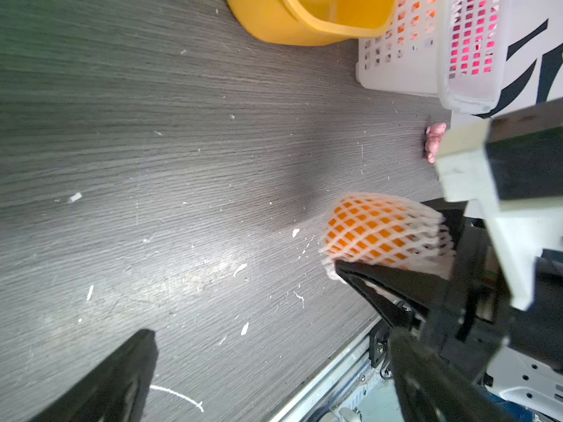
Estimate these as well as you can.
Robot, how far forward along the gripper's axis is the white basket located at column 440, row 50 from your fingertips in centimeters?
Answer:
16.9 cm
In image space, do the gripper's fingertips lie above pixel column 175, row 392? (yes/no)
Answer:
yes
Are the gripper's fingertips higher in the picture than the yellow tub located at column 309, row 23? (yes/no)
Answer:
no
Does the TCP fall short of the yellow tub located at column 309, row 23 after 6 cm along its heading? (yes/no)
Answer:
yes
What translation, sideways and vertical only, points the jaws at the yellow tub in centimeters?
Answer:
2.7 cm right, then 11.7 cm up
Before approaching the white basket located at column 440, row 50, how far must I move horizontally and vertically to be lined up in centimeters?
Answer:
14.4 cm right, then 10.7 cm up
